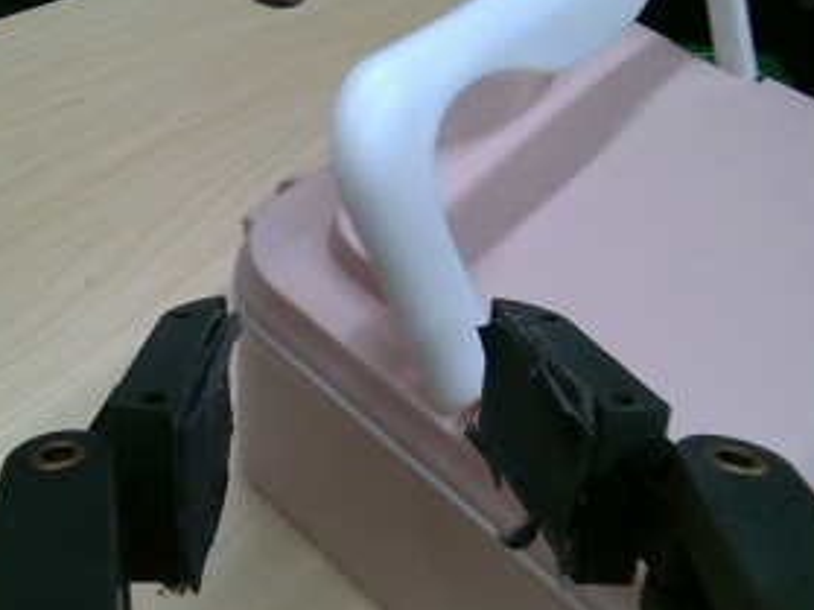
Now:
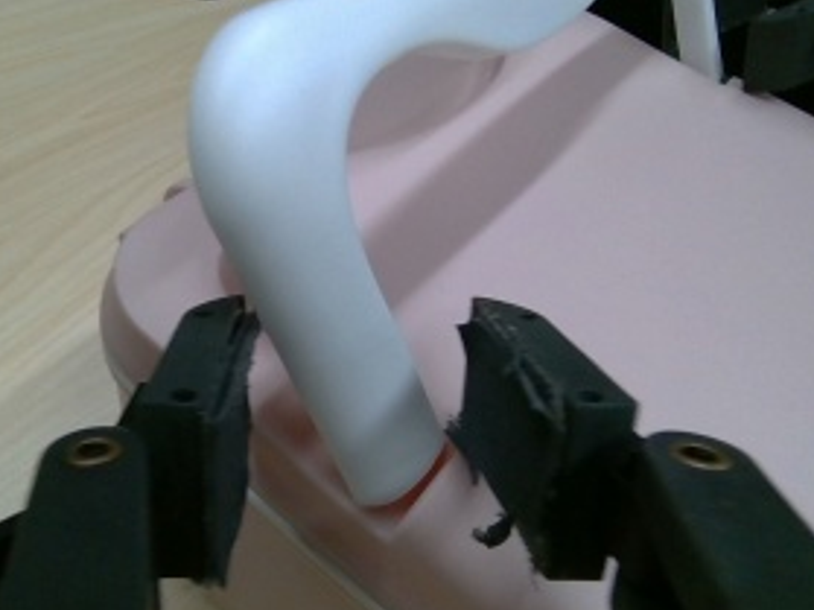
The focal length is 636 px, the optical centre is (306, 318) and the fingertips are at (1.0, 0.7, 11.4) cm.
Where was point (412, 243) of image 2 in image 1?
[476, 225]
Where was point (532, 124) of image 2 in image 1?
[577, 122]
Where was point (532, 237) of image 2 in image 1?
[573, 218]
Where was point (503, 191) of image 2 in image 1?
[550, 180]
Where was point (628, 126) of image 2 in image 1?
[660, 123]
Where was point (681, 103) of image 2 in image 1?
[714, 104]
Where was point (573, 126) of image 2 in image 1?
[612, 124]
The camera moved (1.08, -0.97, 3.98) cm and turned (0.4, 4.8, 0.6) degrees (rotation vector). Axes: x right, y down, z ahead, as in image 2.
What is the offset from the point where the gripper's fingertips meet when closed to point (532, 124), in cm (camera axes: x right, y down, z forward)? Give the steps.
In image 1: (577, 122)
Lens distortion: small, but there's too little parallax to triangulate reliably
Depth by eye ≈ 20.1 cm
Right of the camera = (x − centre x) × depth ÷ focal length = (532 − 306) × 20.1 ÷ 636 = 7.1 cm
Down from the camera = (y − centre y) × depth ÷ focal length = (124 − 318) × 20.1 ÷ 636 = -6.1 cm
From the fingertips = (right, down, depth) − fingertips = (7.1, -6.1, 20.1) − (1.0, 0.7, 11.4) = (6.1, -6.8, 8.7) cm
Would the fingertips close on that exact spot? no
